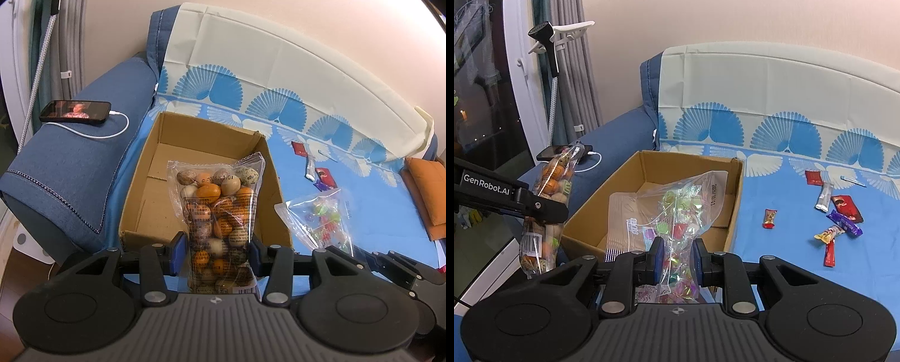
Along the camera's viewing axis, the silver stick @ (824, 197) is 542mm out.
In camera coordinates, the surface at (620, 60) has a depth of 1011mm.
In this photo, of the purple wrapper @ (845, 224) and the red packet @ (813, 178), the more distant one is the red packet.
The surface at (635, 40) appears at a camera distance of 928mm.
